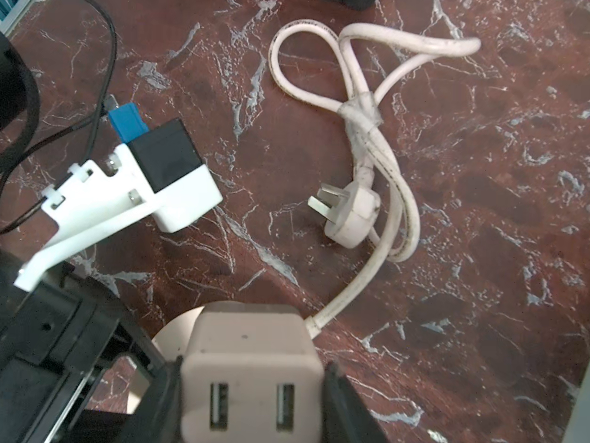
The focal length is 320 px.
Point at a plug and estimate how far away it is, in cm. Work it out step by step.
Position in the image: (351, 206)
Opposite edges: (327, 236), (357, 183)
Span in pixels = √((357 − 327)² + (236 − 183)²) = 61 px
Actual span ≈ 3.4 cm
Distance from the camera = focal length × actual span ÷ span in pixels = 320 × 3.4 ÷ 61 = 17.8 cm
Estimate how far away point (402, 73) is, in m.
0.22
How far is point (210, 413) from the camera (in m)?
0.08
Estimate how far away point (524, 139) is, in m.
0.22
